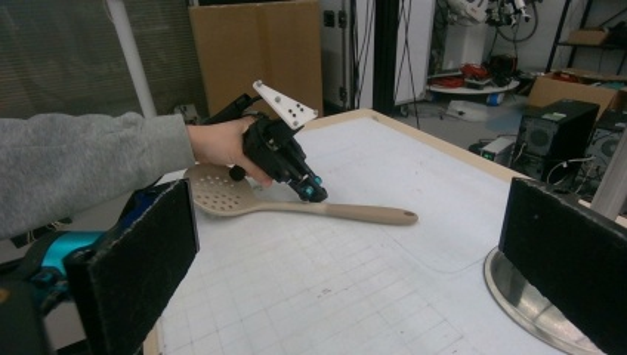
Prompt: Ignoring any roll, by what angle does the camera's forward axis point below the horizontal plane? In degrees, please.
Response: 29

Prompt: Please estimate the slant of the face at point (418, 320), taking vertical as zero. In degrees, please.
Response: 90

